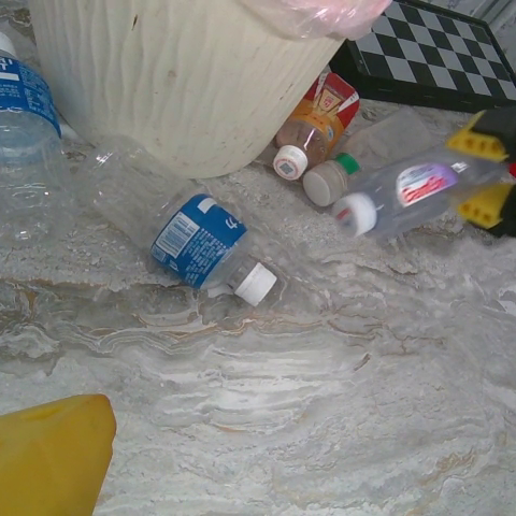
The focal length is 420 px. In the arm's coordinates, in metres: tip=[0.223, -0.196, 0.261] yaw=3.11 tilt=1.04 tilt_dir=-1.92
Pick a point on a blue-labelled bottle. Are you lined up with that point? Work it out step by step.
Blue-labelled bottle: at (199, 243)
Where the gripper would land if lowered straight down: (155, 467)
Gap right in the picture ≈ -0.005 m (measured in the arm's xy plane; from this camera angle, the point appears right of the landing spot)
Gap up in the picture ≈ 0.143 m
Picture right, in the arm's axes = (cos(yaw), sin(yaw)) = (cos(3.11), sin(3.11)) = (-1.000, 0.032)
Picture up, in the arm's axes = (-sin(yaw), cos(yaw)) = (-0.032, -1.000)
Move = gap right · picture right + gap up · picture up = -0.005 · (-1.000, 0.032) + 0.143 · (-0.032, -1.000) = (0.000, -0.143) m
New position = tip + move = (0.223, -0.196) + (0.000, -0.143) = (0.223, -0.339) m
Distance to move = √(0.000² + (-0.143)²) = 0.143 m
Lined up (within 0.02 m)? 0.143 ≥ 0.02, so no
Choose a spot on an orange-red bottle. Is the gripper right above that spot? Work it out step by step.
Orange-red bottle: at (312, 125)
Where the gripper would land if lowered straight down: (155, 467)
Gap right in the picture ≈ 0.081 m
Gap up in the picture ≈ 0.298 m
Picture right, in the arm's axes = (cos(yaw), sin(yaw)) = (cos(3.11), sin(3.11)) = (-1.000, 0.032)
Picture up, in the arm's axes = (-sin(yaw), cos(yaw)) = (-0.032, -1.000)
Move = gap right · picture right + gap up · picture up = 0.081 · (-1.000, 0.032) + 0.298 · (-0.032, -1.000) = (-0.091, -0.295) m
New position = tip + move = (0.223, -0.196) + (-0.091, -0.295) = (0.132, -0.491) m
Distance to move = √((-0.091)² + (-0.295)²) = 0.309 m
Lined up (within 0.02 m)? 0.309 ≥ 0.02, so no
